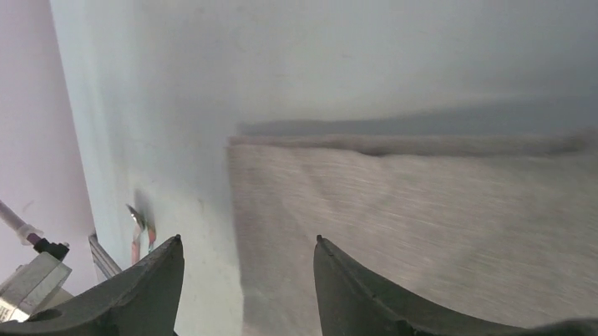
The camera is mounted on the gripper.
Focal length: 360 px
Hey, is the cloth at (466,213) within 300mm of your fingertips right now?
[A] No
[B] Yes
B

